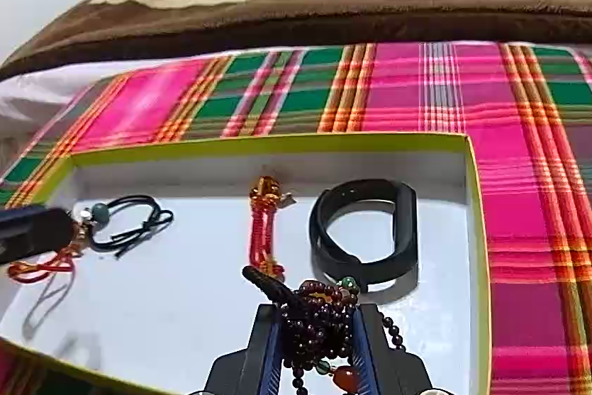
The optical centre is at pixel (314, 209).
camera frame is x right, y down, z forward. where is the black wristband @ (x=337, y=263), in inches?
(0.4, 0.9, 7.6)
